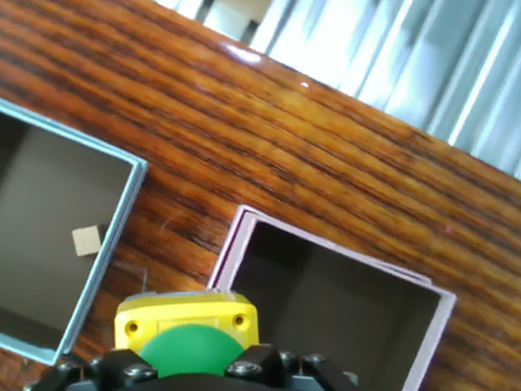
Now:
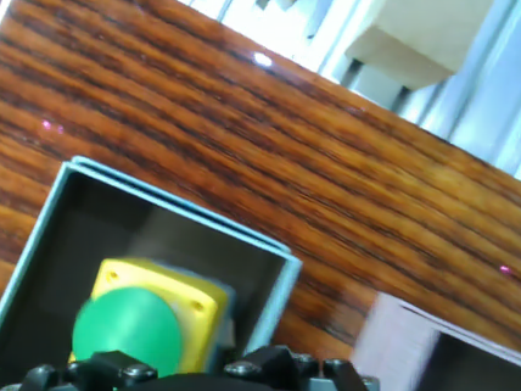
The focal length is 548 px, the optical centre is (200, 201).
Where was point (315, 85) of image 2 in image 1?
[171, 20]
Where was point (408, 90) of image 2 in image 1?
[256, 24]
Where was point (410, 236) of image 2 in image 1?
[263, 154]
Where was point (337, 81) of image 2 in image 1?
[192, 16]
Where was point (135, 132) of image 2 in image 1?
[13, 66]
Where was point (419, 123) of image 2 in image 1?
[267, 53]
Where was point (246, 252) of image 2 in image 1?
[114, 170]
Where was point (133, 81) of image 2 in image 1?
[9, 20]
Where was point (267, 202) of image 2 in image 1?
[133, 127]
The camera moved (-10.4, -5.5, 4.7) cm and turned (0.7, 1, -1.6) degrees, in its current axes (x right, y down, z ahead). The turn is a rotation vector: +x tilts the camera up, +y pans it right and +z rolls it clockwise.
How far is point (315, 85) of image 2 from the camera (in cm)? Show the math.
In image 1: (171, 20)
Lens distortion: small
With the camera's turn undone = (171, 20) rotated by (-0.7, -1, 1.6) degrees = (166, 26)
Shift in x = 166 - 315 = -149 px
Pixels from centre = 166 - 200 = -34 px
Depth = (focal length * move right - pixels from centre * move ahead) / shift = (548 * (-10.4) - (-34) * 4.7) / (-149) = (-5699.2 - (-159.8)) / (-149) = -5539.4 / (-149) = 37.2 cm
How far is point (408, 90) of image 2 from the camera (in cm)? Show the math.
In image 1: (256, 24)
Lens distortion: small
With the camera's turn undone = (256, 24) rotated by (-0.7, -1, 1.6) degrees = (251, 33)
Shift in x = 251 - 408 = -157 px
Pixels from centre = 251 - 200 = 51 px
Depth = (focal length * move right - pixels from centre * move ahead) / shift = (548 * (-10.4) - 51 * 4.7) / (-157) = (-5699.2 - 239.7) / (-157) = -5938.9 / (-157) = 37.8 cm
